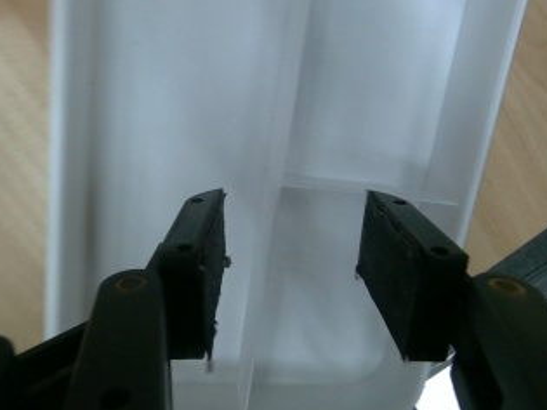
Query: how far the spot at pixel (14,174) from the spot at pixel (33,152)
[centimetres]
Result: Roughly 1.2 centimetres in a straight line.
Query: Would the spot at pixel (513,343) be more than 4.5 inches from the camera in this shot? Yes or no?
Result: No.
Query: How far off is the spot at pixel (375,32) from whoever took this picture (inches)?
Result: I'd estimate 6.2 inches.
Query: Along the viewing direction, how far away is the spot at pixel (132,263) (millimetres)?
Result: That's 162 millimetres.
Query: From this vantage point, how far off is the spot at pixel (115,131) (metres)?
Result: Depth: 0.148 metres.
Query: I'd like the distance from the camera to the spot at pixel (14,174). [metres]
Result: Estimated at 0.145 metres.
